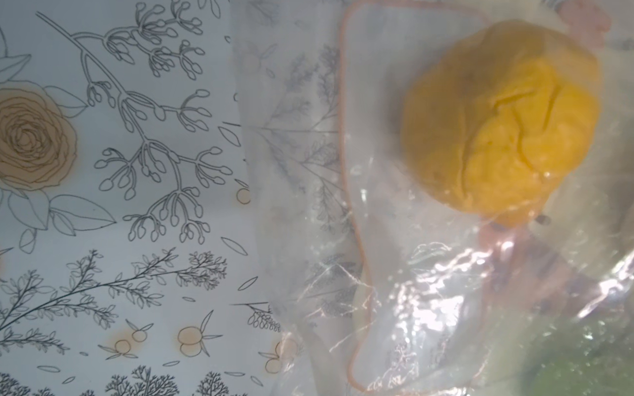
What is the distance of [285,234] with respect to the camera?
165 mm

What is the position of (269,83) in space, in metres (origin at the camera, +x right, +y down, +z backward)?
(-0.021, -0.048, -0.158)

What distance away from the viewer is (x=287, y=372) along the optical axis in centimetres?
17.2

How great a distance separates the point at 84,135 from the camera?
15.3 cm

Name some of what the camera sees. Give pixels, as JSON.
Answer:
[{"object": "zip-top bag", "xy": [427, 297]}]

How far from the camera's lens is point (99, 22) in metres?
0.150

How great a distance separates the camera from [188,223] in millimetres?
160

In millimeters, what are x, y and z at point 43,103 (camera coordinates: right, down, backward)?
(-113, -36, -151)

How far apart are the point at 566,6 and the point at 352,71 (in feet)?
0.347

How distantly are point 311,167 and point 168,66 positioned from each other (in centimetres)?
7.3

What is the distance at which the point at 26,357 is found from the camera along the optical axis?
0.159 metres

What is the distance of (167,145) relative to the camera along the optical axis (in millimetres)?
157

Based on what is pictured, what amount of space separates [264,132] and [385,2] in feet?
0.257

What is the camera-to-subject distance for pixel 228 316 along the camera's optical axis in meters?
0.166

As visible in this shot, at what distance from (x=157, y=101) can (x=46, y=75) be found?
43 millimetres
